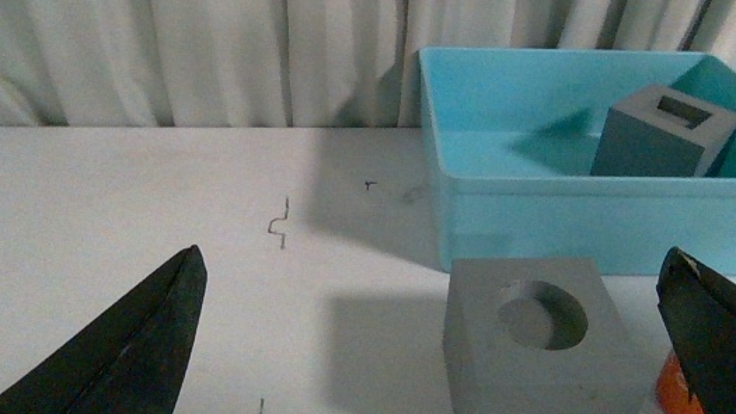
If the gripper were to line up with the recessed cube located at [548, 383], would it shift left or right? Use a full sentence. -> In this image, the recessed cube located at [548, 383] sits on the gripper's right.
How far away along the pointing direction is the recessed cube located at [548, 383] from the gripper fingertips (mm)? Use a full sentence. -> The along-axis distance from the fingertips to the recessed cube located at [548, 383] works out to 101 mm.
Seen from my wrist camera, is the recessed cube located at [548, 383] above or below my line, and how far (mm)? Use a full sentence. -> The up/down move of the end effector in its own frame that lines it up with the recessed cube located at [548, 383] is 177 mm down.
